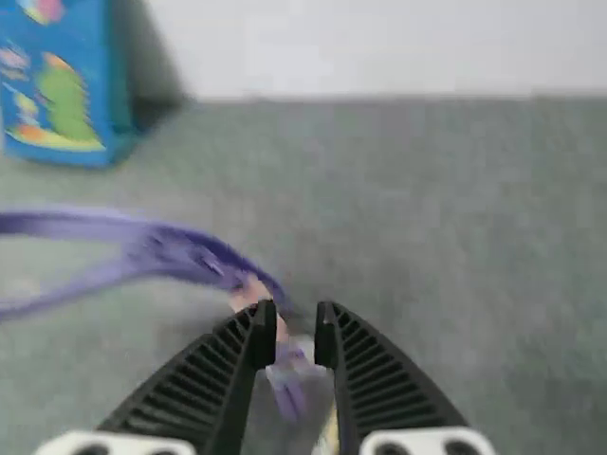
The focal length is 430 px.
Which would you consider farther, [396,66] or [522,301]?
[396,66]

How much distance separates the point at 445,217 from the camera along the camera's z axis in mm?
341

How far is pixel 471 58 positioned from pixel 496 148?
0.372 feet

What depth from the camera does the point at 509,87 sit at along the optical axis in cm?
41.0

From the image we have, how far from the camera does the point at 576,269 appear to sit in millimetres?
285

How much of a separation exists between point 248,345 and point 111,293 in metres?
0.339

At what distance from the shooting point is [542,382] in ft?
0.826

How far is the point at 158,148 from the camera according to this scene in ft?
1.672

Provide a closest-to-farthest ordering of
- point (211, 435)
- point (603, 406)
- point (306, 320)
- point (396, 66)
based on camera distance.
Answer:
point (211, 435) → point (603, 406) → point (306, 320) → point (396, 66)

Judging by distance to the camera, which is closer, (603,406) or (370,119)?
(603,406)

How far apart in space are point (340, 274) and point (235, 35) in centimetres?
30.4

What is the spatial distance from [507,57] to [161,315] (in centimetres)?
39.9

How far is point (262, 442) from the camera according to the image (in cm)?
27.6

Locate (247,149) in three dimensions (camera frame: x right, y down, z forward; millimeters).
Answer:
(-55, -79, 461)

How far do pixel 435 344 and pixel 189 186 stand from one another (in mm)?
293

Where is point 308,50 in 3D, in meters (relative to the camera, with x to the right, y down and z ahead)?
(0.011, -0.187, 0.469)

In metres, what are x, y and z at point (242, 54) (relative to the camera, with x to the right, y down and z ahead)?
(-0.065, -0.194, 0.496)

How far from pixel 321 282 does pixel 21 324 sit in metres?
0.295

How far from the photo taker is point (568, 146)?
346 millimetres

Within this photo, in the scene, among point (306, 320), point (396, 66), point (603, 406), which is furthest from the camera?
point (396, 66)

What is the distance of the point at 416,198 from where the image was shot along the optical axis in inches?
14.18

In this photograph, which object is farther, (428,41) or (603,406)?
(428,41)

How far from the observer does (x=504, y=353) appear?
0.878 feet
